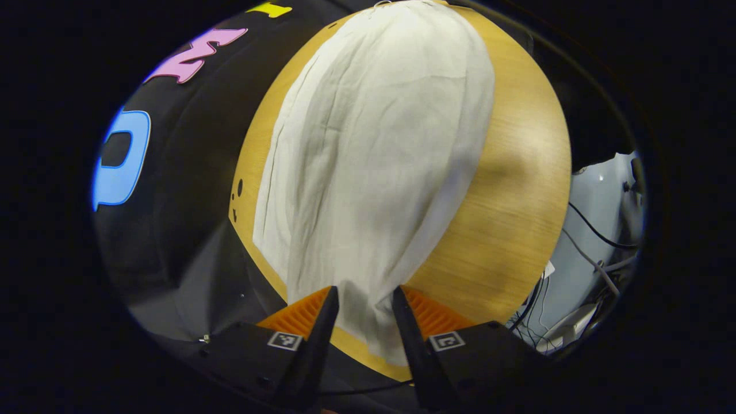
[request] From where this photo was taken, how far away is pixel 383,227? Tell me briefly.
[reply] I'd say 15.9 cm.
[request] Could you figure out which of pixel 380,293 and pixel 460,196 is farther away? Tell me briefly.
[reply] I'd go with pixel 380,293.
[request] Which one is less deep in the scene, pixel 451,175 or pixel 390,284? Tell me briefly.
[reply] Pixel 451,175 is closer to the camera.
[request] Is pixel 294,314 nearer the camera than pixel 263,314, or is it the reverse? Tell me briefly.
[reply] Closer: pixel 294,314
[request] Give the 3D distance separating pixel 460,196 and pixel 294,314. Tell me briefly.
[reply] 14.8 cm
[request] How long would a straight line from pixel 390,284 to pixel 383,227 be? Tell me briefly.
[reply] Approximately 5.7 cm.
